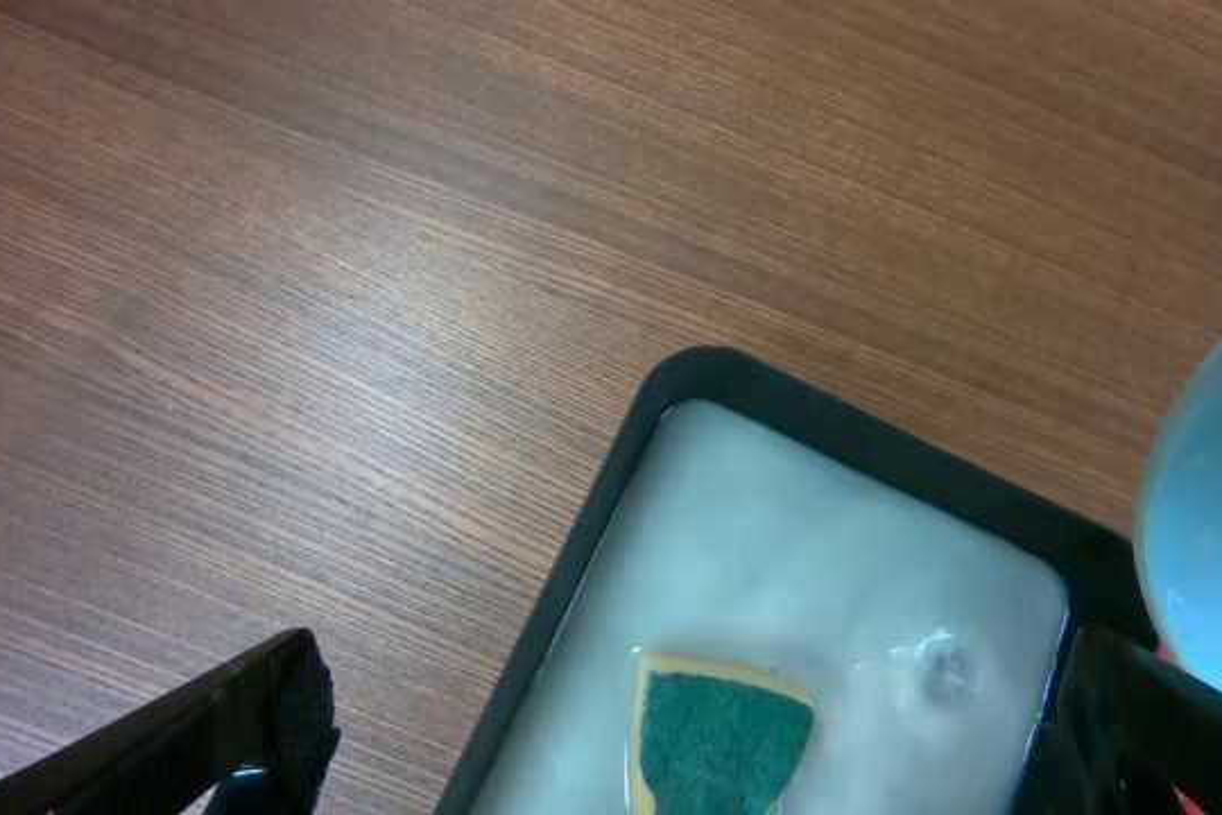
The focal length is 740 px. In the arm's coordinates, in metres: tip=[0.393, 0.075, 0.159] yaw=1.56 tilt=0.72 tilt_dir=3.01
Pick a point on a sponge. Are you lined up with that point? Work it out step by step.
Sponge: at (725, 714)
Going straight down, the gripper lands at: (644, 629)
Gap right in the picture: about 0.023 m
Gap up in the picture: about -0.025 m
Picture right, in the arm's axes = (cos(yaw), sin(yaw)) = (cos(1.56), sin(1.56)) = (0.011, 1.000)
Picture up, in the arm's axes = (-sin(yaw), cos(yaw)) = (-1.000, 0.011)
Move = gap right * picture right + gap up * picture up = 0.023 * (0.011, 1.000) + (-0.025) * (-1.000, 0.011) = (0.025, 0.023) m
Target = tip + move = (0.393, 0.075) + (0.025, 0.023) = (0.418, 0.098) m
Distance to move = sqrt(0.025^2 + 0.023^2) = 0.034 m
Lined up (within 0.02 m)? 0.034 >= 0.02, so no
